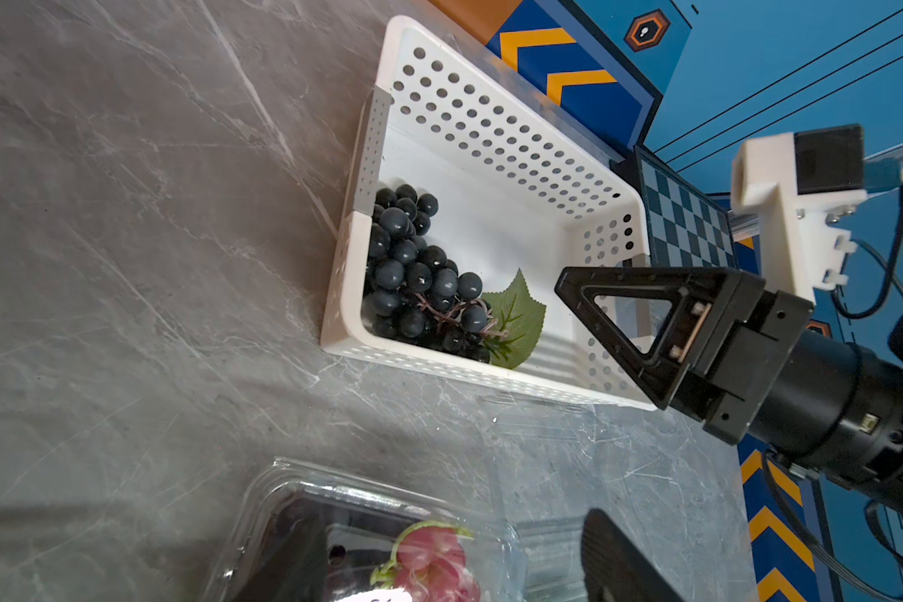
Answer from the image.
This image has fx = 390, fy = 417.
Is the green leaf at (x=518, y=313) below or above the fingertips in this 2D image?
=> above
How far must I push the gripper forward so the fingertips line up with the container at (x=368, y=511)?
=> around 6.7 cm
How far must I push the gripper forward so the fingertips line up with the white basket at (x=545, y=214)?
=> around 36.6 cm
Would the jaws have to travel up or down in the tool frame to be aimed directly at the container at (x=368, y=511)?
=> down
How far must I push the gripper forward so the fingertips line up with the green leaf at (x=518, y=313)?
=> around 20.9 cm
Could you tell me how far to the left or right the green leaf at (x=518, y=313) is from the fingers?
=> right: 4.7 cm
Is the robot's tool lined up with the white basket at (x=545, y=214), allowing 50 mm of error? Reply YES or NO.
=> NO
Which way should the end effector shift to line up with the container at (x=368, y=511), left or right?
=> left
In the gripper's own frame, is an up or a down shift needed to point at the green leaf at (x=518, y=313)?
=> down
